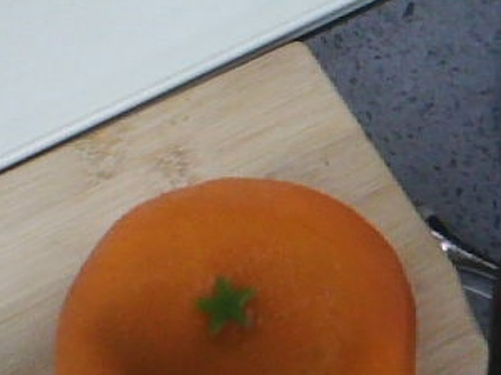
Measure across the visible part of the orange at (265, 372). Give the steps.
Actual size: about 6.7 cm
Opposite edges: (57, 372), (413, 372)
Size in pixels = 413 - 57 = 356 px
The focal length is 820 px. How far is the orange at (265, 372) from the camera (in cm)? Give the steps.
Distance from the camera = focal length * actual size / size in pixels = 820 * 6.7 / 356 = 15.4 cm
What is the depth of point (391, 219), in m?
0.21
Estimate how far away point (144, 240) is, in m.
0.16
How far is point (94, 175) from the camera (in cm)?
21.8
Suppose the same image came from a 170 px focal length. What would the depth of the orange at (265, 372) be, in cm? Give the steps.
Distance from the camera = focal length * actual size / size in pixels = 170 * 6.7 / 356 = 3.2 cm
